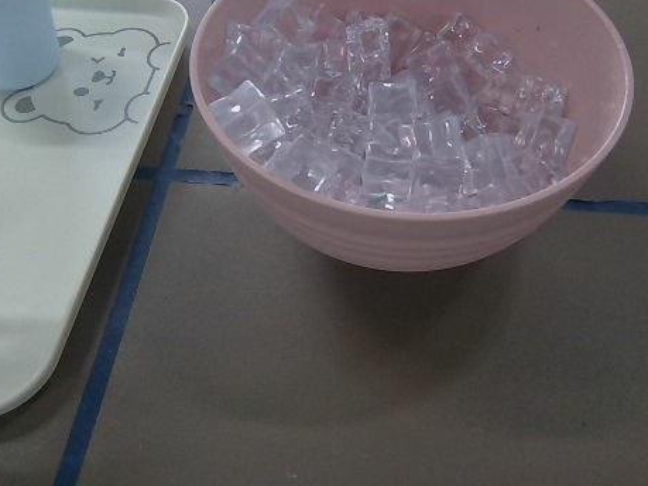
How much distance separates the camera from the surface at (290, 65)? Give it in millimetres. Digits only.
323
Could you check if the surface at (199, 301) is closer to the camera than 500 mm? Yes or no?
yes
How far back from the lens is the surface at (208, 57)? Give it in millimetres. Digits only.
308
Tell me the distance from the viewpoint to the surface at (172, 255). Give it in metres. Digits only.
0.352
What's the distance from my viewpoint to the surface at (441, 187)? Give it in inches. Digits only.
11.1
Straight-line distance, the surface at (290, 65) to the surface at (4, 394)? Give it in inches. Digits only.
8.0
